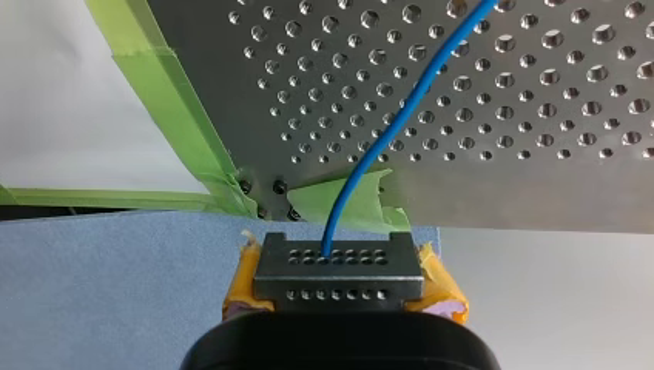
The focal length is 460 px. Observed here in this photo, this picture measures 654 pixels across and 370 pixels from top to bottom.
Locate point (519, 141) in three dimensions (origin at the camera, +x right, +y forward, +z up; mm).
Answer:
(106, 259, 32)

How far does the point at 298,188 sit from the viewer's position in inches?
13.27

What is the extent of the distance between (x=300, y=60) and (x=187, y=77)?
0.077 meters

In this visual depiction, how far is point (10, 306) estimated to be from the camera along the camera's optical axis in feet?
1.802

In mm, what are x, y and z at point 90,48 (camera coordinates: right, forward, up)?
(-147, 288, 92)

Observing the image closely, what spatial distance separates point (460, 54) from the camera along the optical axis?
23.0 centimetres

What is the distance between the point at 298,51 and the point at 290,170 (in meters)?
0.098

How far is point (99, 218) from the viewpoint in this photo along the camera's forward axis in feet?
1.470

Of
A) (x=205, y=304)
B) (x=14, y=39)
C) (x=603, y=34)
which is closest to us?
(x=603, y=34)

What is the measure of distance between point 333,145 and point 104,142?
18.7 centimetres

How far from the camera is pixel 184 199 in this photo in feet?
1.326

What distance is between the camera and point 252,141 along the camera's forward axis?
31.4cm

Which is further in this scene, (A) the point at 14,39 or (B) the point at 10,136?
(B) the point at 10,136

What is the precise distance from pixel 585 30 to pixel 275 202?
0.758 ft

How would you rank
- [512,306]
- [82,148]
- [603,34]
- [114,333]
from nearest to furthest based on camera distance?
[603,34] < [82,148] < [512,306] < [114,333]

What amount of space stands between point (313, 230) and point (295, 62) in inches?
7.00

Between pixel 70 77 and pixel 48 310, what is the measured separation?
34.6 centimetres

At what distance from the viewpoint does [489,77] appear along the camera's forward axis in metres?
0.234

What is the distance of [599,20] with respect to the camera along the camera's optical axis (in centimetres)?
20.0

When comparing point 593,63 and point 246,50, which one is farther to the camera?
point 246,50

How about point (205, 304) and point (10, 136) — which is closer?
point (10, 136)

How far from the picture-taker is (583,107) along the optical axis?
235mm

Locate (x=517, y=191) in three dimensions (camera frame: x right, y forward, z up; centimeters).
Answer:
(11.7, 28.9, 0.4)
